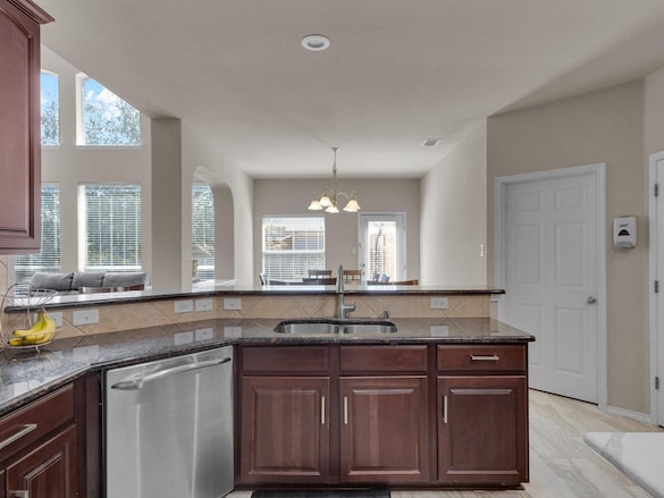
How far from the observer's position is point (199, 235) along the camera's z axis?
7052 millimetres

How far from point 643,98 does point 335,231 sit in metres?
5.21

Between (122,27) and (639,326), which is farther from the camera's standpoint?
(639,326)

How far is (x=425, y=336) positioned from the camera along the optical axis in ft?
7.04

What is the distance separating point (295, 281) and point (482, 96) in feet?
9.94

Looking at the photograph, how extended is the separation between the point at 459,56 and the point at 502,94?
86 centimetres

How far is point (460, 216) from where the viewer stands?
5076 mm

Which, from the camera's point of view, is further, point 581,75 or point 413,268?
point 413,268

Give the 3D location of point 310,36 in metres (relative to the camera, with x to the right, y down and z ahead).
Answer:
(-0.13, -1.29, 2.60)

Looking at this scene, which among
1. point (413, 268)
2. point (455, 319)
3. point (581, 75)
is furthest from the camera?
point (413, 268)

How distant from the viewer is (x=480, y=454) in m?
2.13

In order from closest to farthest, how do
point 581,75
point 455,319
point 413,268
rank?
point 455,319 < point 581,75 < point 413,268

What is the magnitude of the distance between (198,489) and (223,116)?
3.27 meters

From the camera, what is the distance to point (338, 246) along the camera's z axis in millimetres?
7798

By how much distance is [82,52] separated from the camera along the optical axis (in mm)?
2823

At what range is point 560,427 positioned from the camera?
3.03 metres

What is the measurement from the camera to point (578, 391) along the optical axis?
3.56 meters

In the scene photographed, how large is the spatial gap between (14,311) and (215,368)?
3.05 feet

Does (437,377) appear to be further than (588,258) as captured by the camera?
No

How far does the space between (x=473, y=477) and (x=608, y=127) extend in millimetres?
2894

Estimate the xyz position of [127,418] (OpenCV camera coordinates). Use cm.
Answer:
(-84, 70, 174)

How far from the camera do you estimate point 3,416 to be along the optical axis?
3.96 ft

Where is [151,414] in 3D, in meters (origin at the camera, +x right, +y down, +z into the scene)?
(-0.77, 0.71, 1.81)
